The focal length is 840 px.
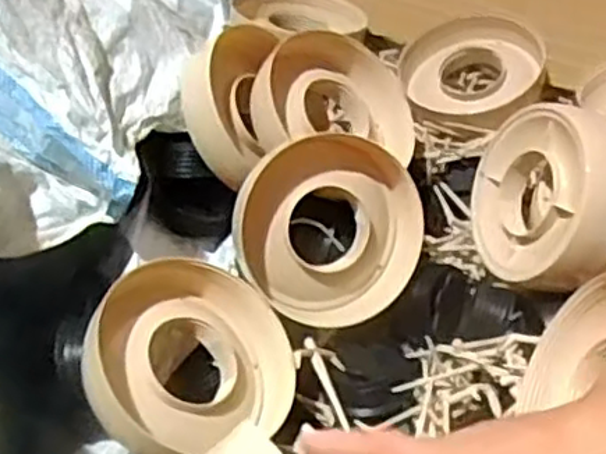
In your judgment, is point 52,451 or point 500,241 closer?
point 52,451

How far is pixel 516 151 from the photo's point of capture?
709 millimetres

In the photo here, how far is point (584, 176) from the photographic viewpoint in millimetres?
664

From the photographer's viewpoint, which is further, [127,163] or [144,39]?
[144,39]

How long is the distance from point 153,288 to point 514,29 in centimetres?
52.0

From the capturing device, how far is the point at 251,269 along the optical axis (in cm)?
70.2

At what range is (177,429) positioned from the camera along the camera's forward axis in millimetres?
583

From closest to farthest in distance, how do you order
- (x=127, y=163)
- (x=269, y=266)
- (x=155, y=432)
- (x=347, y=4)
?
(x=155, y=432), (x=127, y=163), (x=269, y=266), (x=347, y=4)

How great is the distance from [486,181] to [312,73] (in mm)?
186

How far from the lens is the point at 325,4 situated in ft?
3.333

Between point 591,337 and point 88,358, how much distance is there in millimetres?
361

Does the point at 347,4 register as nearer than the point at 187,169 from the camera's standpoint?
No

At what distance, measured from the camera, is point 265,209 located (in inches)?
27.67

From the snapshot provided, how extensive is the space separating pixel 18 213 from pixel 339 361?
27.9 centimetres

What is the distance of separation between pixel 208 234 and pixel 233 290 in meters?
0.080

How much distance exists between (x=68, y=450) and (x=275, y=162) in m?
0.274

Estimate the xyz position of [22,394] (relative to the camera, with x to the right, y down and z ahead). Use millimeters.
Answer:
(-204, 122, 619)

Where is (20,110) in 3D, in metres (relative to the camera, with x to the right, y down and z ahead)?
(-0.213, -0.088, 0.640)

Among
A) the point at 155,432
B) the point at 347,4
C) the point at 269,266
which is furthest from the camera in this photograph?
the point at 347,4

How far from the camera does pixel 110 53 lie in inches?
27.71

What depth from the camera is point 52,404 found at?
62.7cm

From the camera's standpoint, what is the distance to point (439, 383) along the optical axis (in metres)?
0.683

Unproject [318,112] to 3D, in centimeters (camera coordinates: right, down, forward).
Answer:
(1.4, -10.3, 75.5)
